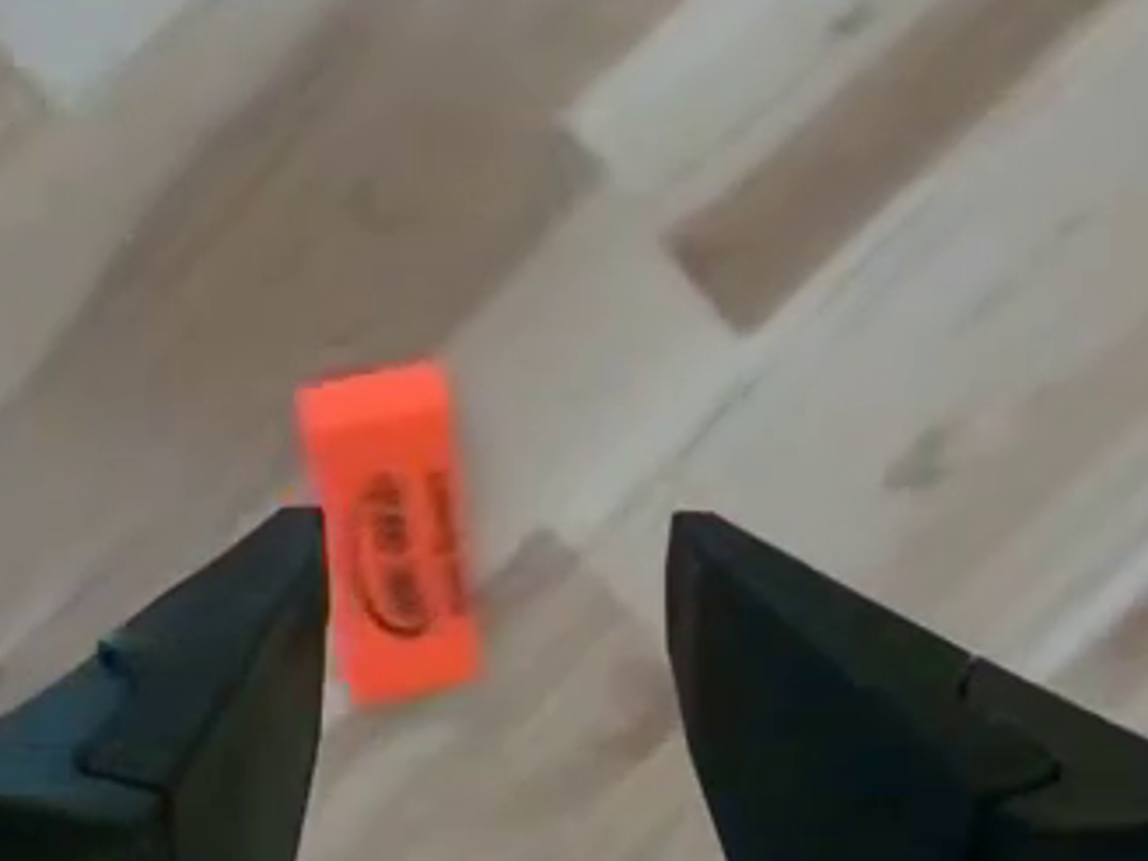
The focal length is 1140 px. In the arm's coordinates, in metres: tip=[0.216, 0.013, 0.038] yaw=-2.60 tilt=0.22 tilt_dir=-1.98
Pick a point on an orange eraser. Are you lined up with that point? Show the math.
Orange eraser: pixel (379, 414)
Where the gripper would land: (415, 417)
Error right in the image: about -0.005 m
Error up in the image: about 0.001 m
Image right, in the arm's axes = (cos(yaw), sin(yaw)) = (cos(-2.60), sin(-2.60)) = (-0.857, -0.516)
Image up, in the arm's axes = (-sin(yaw), cos(yaw)) = (0.516, -0.857)
Move = error right * image right + error up * image up = -0.005 * (-0.857, -0.516) + 0.001 * (0.516, -0.857) = (0.005, 0.002) m
New position = tip + move = (0.216, 0.013) + (0.005, 0.002) = (0.221, 0.015) m
Distance to move = sqrt(0.005^2 + 0.002^2) = 0.005 m
Lined up (within 0.02 m)? 0.005 < 0.02, so yes
